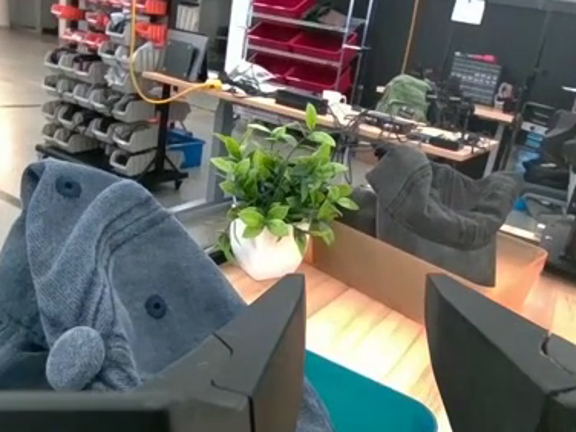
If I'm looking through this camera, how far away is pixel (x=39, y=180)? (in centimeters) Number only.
18.5

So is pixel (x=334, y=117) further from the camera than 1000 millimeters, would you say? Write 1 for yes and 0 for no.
1

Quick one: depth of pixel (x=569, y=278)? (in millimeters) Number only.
674

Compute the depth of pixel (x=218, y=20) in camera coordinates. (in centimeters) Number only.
475.9

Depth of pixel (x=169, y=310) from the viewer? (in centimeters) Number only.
19.7

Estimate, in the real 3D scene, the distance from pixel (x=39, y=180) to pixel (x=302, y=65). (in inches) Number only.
169.3

